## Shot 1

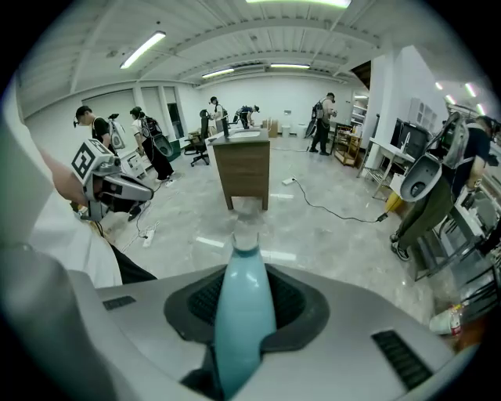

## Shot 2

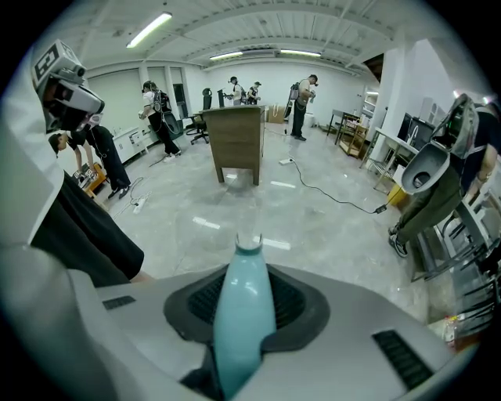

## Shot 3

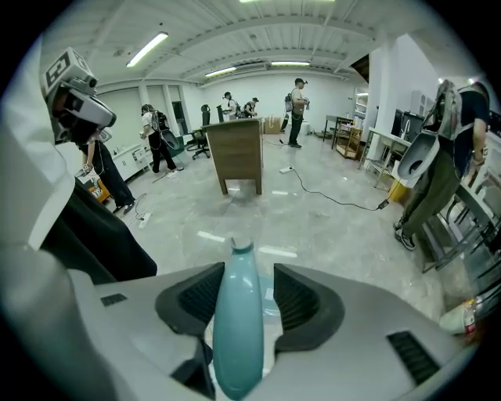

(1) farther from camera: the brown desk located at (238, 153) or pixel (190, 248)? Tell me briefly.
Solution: The brown desk located at (238, 153), by depth.
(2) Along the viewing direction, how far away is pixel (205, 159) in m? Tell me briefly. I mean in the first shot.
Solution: Estimated at 2.47m.
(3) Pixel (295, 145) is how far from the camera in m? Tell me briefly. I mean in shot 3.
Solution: Somewhere near 2.72m.
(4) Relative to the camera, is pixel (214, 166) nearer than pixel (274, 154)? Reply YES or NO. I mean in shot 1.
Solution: YES
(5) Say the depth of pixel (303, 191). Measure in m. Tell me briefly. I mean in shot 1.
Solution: 1.54m.
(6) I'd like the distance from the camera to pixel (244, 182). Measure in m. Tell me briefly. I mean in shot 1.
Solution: Roughly 1.10m.
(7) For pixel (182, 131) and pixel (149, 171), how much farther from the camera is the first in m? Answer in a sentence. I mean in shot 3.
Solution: It's 1.30m deeper.
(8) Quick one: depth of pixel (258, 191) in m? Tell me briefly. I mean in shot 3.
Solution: Maybe 1.29m.
